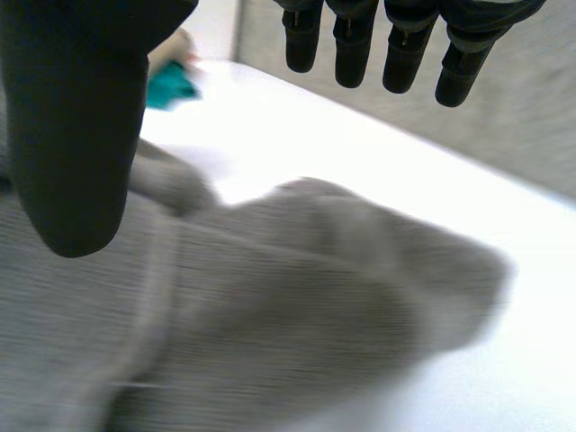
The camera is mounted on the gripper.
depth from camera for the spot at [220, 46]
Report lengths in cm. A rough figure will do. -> 85 cm
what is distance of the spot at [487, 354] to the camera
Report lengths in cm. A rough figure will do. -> 22 cm
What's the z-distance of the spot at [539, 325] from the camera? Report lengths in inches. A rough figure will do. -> 10 in
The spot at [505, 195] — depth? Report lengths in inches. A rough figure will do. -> 19 in
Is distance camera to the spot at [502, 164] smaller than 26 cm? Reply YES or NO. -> NO
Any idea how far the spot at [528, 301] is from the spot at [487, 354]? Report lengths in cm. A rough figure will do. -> 9 cm
